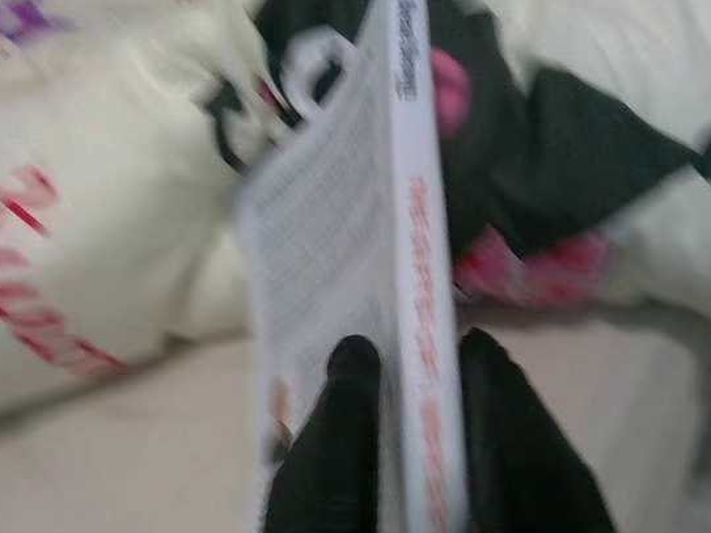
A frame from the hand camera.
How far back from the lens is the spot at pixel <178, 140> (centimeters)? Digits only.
23.6
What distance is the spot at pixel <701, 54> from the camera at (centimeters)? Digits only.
20.1
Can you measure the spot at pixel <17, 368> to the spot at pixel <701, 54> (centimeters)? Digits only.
33.2
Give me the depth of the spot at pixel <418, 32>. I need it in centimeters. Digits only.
11.8
